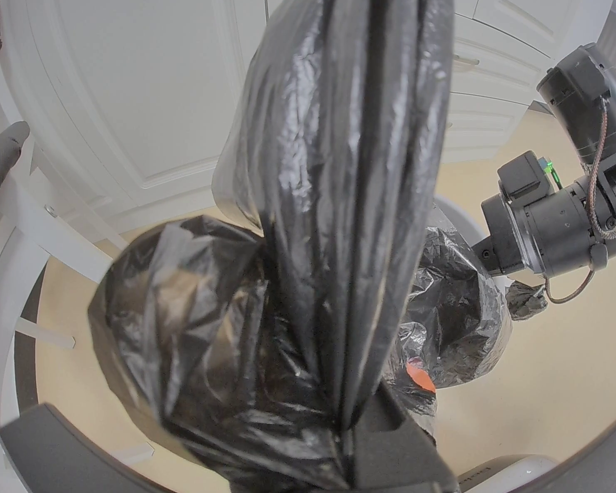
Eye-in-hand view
### What's the length of the vector from the spot at 473,272 to the spot at 199,145 (centimetres)?
49.9 cm

### Which is further off, the spot at 481,185 or the spot at 199,145?
The spot at 481,185

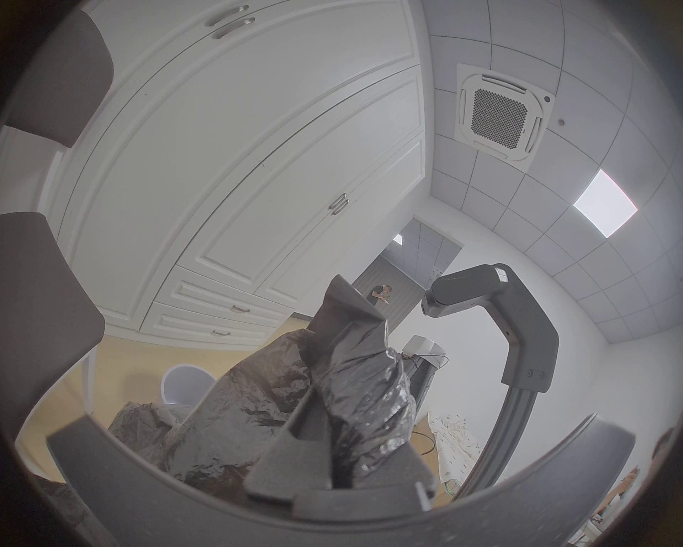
### What's the length of the vector from the spot at 484,174 to the spot at 424,231 (centimetres)?
209.6 cm

### Which is further off, the spot at 207,157 or the spot at 435,329?
The spot at 435,329

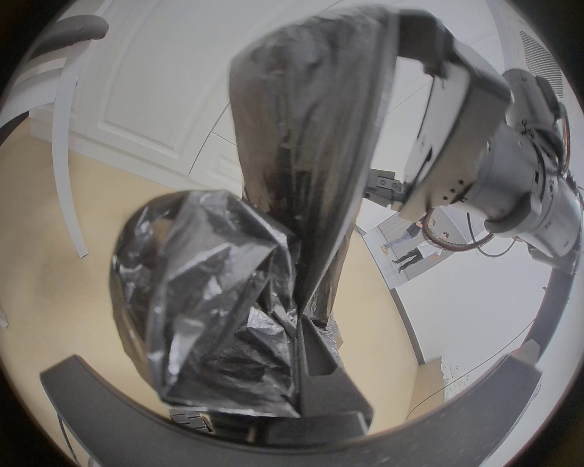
### What's the length of the vector from the spot at 170,179 to the spot at 224,173 (centimetres)?
19.8 cm

### Which is further off, the spot at 403,302 or the spot at 372,195?
The spot at 403,302

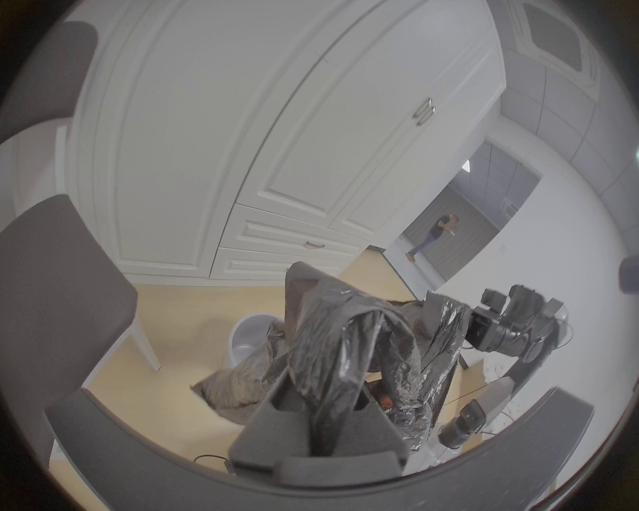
### What's the length of the vector from the spot at 220,137 to the spot at 402,140 (centimetres)?
59.8 cm

### Which is further off, the spot at 359,174 or the spot at 314,234?
The spot at 314,234

